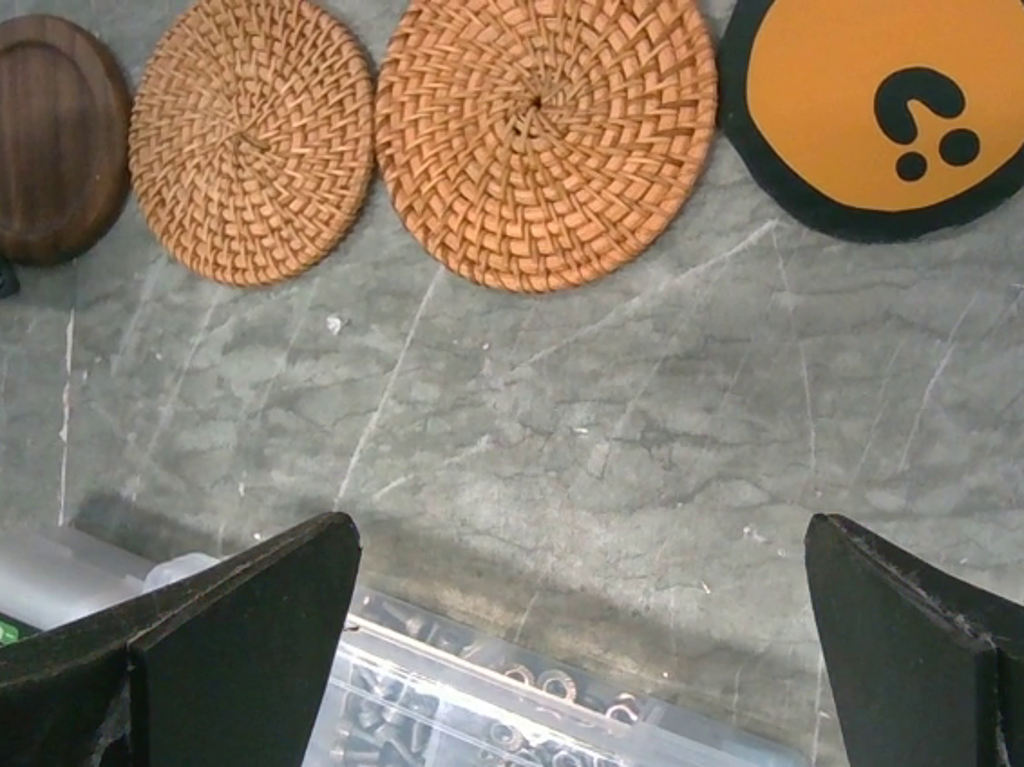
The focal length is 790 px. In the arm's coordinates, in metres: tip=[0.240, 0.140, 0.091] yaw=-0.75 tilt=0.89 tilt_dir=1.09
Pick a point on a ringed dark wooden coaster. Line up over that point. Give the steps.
Ringed dark wooden coaster: at (38, 109)
Spot straight below the gripper: (681, 488)
Error right in the picture ~ -0.238 m
Error up in the picture ~ 0.135 m
Picture right, in the arm's axes = (cos(yaw), sin(yaw)) = (cos(-0.75), sin(-0.75)) = (0.732, -0.682)
Picture up, in the arm's axes = (-sin(yaw), cos(yaw)) = (0.682, 0.732)
Move = error right * picture right + error up * picture up = -0.238 * (0.732, -0.682) + 0.135 * (0.682, 0.732) = (-0.082, 0.261) m
Target = tip + move = (0.240, 0.140) + (-0.082, 0.261) = (0.158, 0.401) m
Length of the move = sqrt((-0.082)**2 + 0.261**2) = 0.274 m
Lined up before moving (within 0.02 m)? 0.274 >= 0.02, so no
